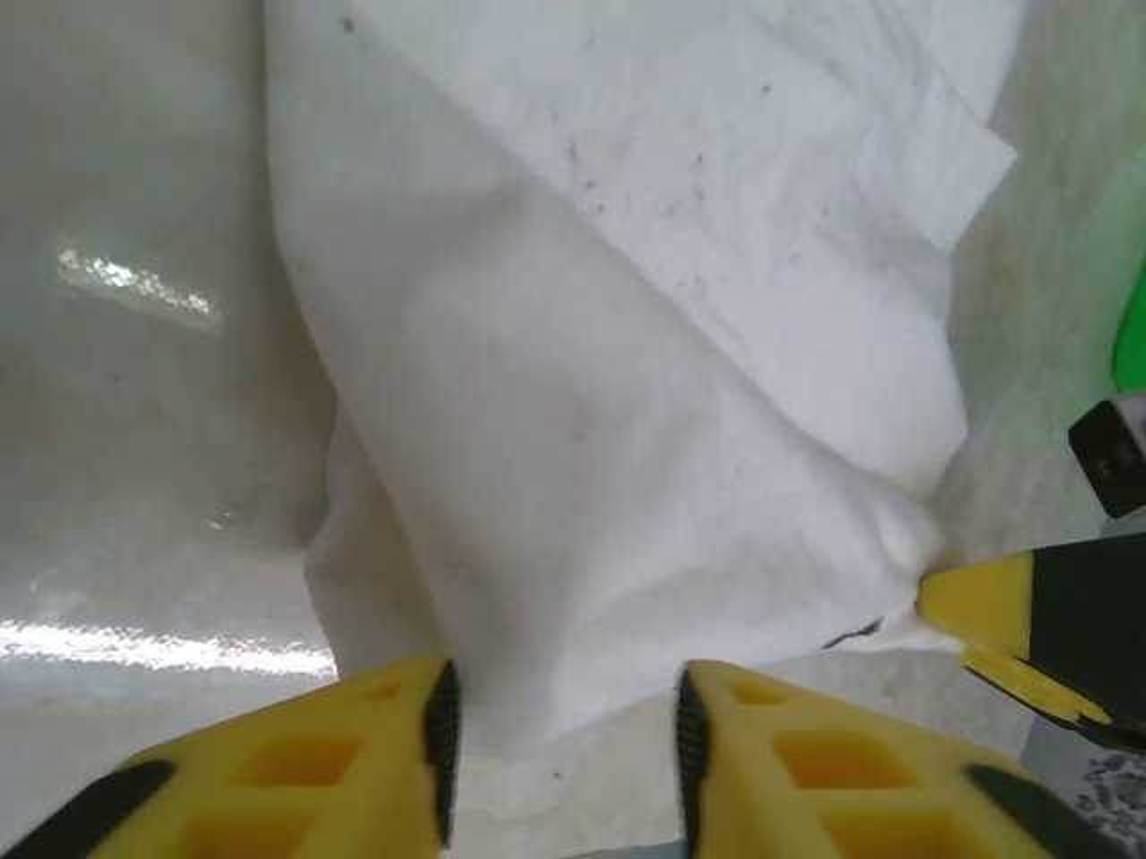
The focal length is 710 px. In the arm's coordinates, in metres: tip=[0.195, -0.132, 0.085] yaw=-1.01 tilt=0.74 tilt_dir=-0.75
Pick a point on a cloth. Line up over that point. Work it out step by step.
Cloth: pixel (745, 326)
Spot straight below the gripper: (343, 534)
Gap right in the picture ≈ 0.125 m
Gap up in the picture ≈ 0.032 m
Picture right, in the arm's axes = (cos(yaw), sin(yaw)) = (cos(-1.01), sin(-1.01)) = (0.532, -0.847)
Picture up, in the arm's axes = (-sin(yaw), cos(yaw)) = (0.847, 0.532)
Move = gap right × picture right + gap up × picture up = 0.125 × (0.532, -0.847) + 0.032 × (0.847, 0.532) = (0.094, -0.089) m
Target = tip + move = (0.195, -0.132) + (0.094, -0.089) = (0.289, -0.221) m
Length of the move = √(0.094² + (-0.089)²) = 0.129 m
Lined up before the move (within 0.02 m)? 0.129 ≥ 0.02, so no
